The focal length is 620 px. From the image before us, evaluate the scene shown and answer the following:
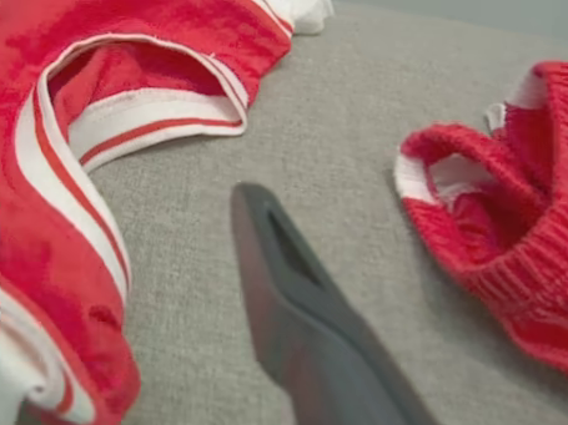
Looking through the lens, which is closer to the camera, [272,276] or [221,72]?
[272,276]

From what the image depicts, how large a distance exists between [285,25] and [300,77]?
0.029m

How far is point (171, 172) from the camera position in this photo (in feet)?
0.714

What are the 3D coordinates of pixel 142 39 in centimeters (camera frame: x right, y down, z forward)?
(-5.5, -6.9, 23.5)

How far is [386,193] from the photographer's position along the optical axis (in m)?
0.243

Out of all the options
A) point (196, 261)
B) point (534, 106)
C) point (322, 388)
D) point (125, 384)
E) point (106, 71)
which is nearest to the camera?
point (322, 388)

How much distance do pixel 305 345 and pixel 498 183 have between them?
0.566 ft

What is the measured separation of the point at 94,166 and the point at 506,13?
59.7cm

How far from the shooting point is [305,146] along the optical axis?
0.251 m

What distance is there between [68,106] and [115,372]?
0.106 metres

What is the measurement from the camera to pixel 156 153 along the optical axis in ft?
0.729

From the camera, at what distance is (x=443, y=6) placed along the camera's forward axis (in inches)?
27.06

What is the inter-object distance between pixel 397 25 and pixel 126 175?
0.225 m

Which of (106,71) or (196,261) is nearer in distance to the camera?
(196,261)

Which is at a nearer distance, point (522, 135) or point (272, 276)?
point (272, 276)

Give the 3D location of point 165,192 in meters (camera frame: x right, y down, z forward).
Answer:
(-0.041, -0.007, 0.210)

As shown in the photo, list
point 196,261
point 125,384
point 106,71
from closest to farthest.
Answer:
1. point 125,384
2. point 196,261
3. point 106,71

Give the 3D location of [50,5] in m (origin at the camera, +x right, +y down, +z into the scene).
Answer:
(-0.095, -0.087, 0.235)

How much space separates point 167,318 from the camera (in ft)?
0.578

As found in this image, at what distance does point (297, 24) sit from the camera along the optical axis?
1.043ft

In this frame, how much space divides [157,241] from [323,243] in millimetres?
56

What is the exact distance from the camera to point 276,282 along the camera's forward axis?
0.088 metres

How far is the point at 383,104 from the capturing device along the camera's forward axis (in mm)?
293
